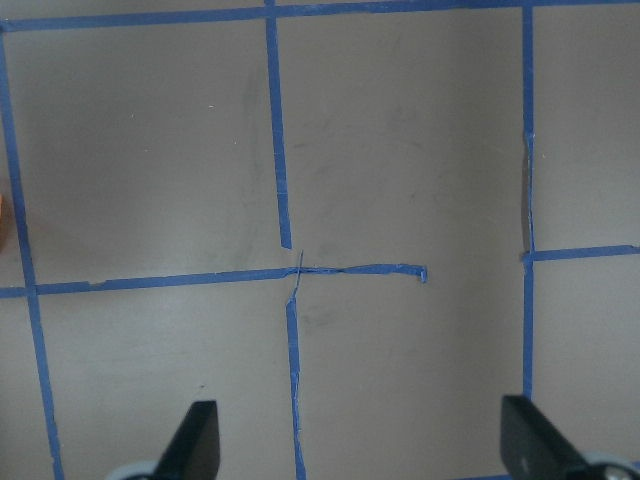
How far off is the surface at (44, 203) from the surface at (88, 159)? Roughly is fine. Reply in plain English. approx 2 inches
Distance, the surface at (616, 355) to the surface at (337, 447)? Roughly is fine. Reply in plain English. It comes to 12 inches.
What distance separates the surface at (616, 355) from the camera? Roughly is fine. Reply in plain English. The surface at (616, 355) sits about 19 inches away.
